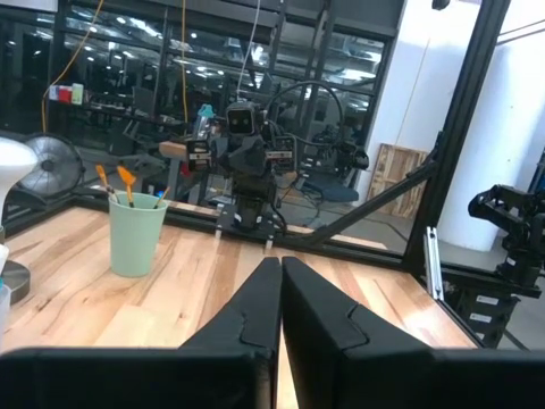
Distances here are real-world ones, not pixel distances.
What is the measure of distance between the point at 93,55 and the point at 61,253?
13.281 feet

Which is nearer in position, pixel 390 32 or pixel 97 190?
pixel 97 190

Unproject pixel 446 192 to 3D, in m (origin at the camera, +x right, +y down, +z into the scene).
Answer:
(0.345, -0.023, 0.750)

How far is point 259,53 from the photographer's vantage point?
13.661 feet

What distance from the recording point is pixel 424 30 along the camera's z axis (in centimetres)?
432.5

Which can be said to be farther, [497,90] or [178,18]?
[178,18]

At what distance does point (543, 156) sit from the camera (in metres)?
3.98

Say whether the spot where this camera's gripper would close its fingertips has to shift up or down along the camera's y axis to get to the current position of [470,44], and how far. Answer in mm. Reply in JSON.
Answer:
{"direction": "up", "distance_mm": 326}

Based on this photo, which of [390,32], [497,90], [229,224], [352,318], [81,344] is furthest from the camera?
[390,32]

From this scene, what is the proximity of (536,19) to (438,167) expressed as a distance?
12.003ft

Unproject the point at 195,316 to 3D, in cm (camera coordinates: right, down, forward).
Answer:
(-9.7, 14.0, 45.5)

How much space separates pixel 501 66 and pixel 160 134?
3348 mm

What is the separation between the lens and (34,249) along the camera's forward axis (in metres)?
0.53

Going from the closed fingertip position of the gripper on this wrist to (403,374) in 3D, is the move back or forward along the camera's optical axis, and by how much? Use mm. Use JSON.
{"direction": "back", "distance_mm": 69}

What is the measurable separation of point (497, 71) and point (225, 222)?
12.781ft

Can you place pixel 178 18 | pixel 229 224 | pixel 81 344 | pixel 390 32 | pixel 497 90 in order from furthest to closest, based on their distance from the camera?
pixel 390 32, pixel 178 18, pixel 497 90, pixel 229 224, pixel 81 344

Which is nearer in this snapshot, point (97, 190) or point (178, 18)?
point (97, 190)

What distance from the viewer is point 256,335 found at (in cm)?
6.0

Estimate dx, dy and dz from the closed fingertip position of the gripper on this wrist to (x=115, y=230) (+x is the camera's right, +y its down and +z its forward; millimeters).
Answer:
(-220, 15, 383)

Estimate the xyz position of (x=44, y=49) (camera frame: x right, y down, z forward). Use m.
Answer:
(-2.395, -1.630, 3.719)

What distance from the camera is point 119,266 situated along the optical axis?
0.51 m

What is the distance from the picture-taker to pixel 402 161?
15.355 ft

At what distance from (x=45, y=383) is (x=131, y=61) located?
4444 millimetres

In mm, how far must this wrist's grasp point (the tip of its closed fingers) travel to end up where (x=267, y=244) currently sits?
639

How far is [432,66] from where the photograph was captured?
4.38 meters

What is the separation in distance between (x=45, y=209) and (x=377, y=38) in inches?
180.10

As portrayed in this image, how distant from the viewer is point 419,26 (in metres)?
4.32
